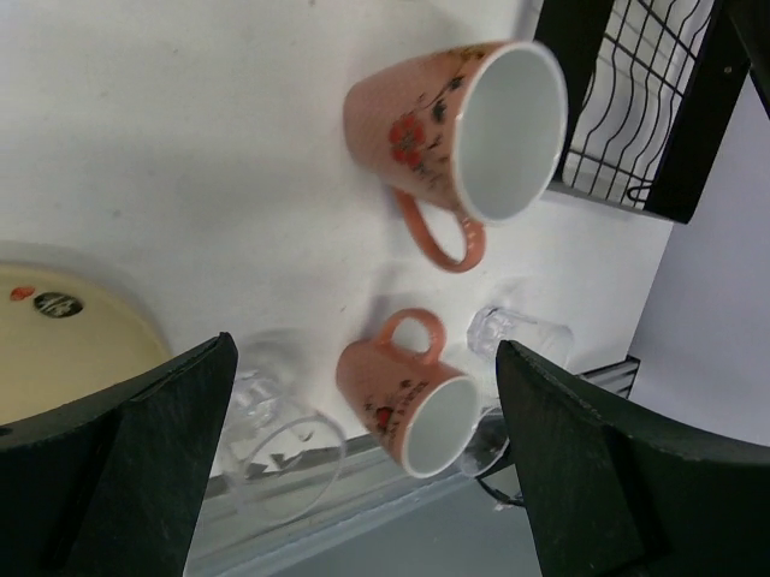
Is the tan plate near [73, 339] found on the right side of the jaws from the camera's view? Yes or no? No
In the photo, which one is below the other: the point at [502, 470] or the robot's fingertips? In the photo, the point at [502, 470] is below the robot's fingertips.
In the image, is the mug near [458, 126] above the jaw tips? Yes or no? Yes.
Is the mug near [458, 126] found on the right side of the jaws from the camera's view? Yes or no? Yes
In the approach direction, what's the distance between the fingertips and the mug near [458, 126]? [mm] Roughly 91 mm ahead of the tips.
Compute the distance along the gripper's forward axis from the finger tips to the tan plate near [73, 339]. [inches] Looks like 1.4 in.
